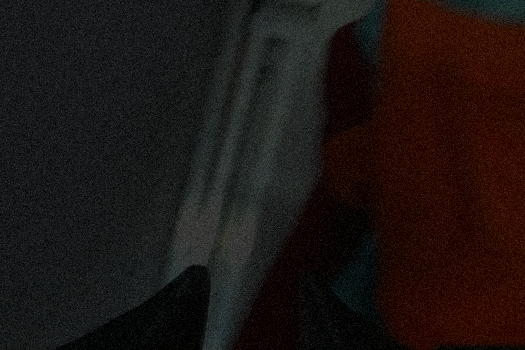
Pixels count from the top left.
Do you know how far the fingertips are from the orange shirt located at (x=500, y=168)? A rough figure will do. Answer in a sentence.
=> Measured at the fingertips, my distance to the orange shirt located at (x=500, y=168) is 3in.
